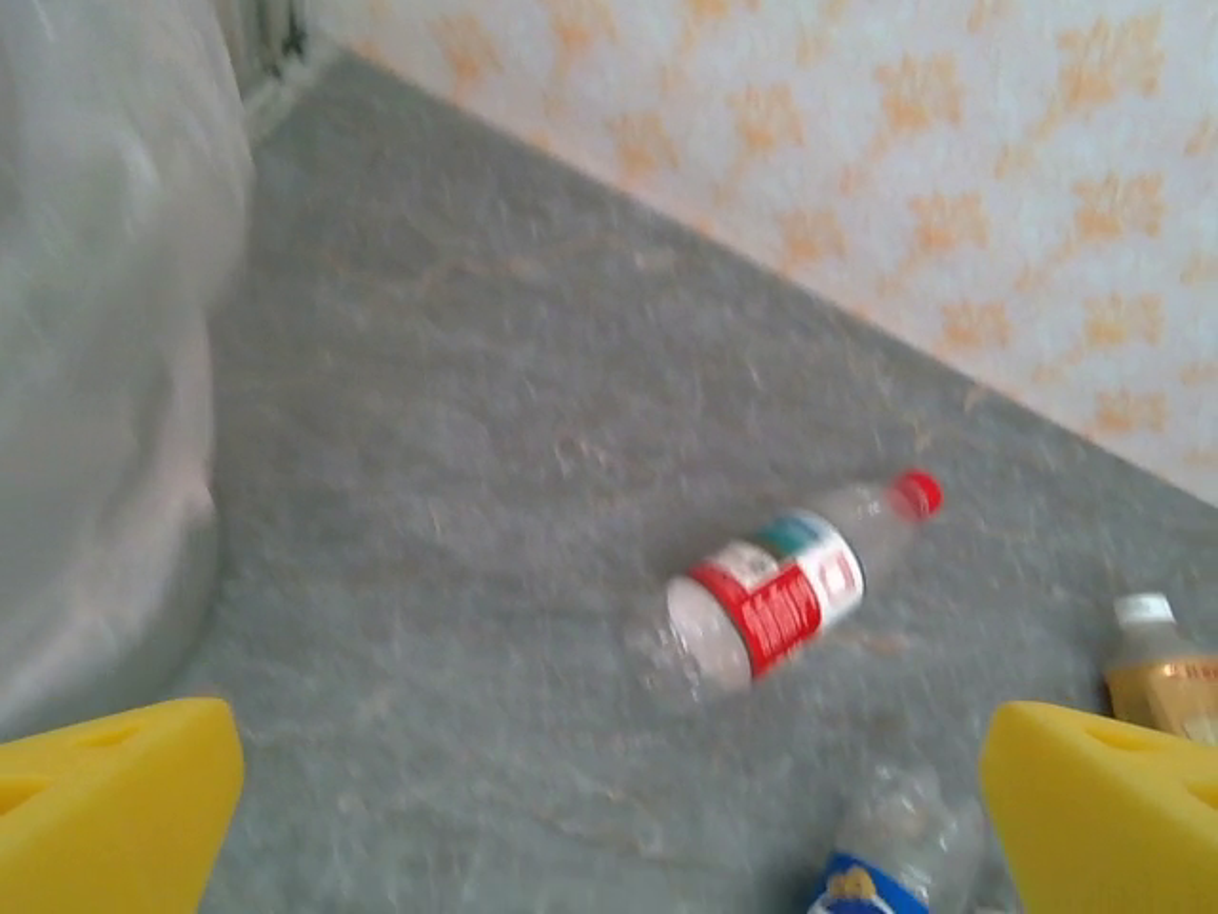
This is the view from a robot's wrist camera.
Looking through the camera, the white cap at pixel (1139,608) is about forty-nine centimetres away.
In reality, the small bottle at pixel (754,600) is six centimetres wide.
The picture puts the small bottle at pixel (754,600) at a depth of thirty-eight centimetres.
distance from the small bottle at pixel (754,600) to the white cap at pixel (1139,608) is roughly twenty-nine centimetres
